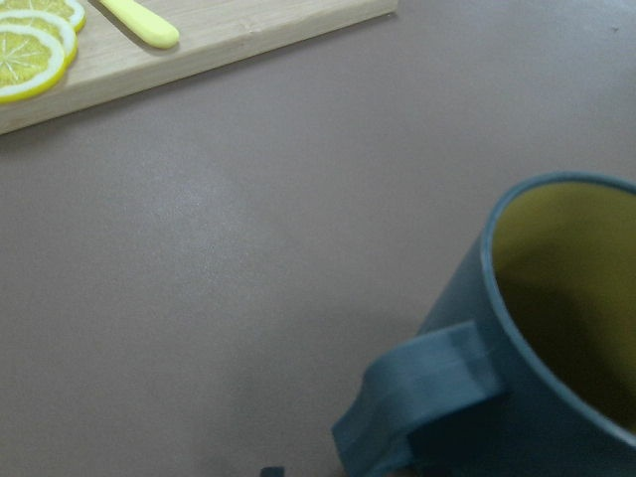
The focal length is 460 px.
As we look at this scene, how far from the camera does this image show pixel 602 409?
0.545 feet

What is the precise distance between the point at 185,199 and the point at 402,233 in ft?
0.369

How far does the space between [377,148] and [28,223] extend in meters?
0.187

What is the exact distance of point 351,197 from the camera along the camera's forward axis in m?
0.250

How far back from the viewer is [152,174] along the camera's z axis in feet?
0.786

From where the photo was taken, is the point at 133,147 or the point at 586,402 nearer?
the point at 586,402

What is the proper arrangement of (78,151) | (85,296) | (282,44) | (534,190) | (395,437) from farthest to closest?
(282,44), (78,151), (85,296), (534,190), (395,437)

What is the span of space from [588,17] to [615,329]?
398mm

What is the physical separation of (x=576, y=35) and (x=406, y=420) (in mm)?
434

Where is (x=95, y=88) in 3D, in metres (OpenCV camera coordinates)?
(-0.123, -0.084, 0.255)

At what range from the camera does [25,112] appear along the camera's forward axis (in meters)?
0.238

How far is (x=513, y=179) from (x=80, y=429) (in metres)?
0.255

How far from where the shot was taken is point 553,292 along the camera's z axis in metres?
0.171

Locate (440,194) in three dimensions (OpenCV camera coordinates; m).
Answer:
(0.069, -0.027, 0.262)

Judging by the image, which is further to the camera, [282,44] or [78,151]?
[282,44]

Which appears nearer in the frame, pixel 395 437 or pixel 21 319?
pixel 395 437

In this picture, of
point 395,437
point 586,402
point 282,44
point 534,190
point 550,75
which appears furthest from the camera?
point 550,75

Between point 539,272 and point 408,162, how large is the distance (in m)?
0.125

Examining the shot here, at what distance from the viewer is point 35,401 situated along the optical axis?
0.547 ft

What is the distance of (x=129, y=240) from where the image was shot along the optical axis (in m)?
0.213

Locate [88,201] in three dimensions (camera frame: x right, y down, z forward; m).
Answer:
(-0.111, -0.019, 0.223)

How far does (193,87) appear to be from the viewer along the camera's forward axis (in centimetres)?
28.6

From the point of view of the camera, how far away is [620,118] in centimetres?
33.8
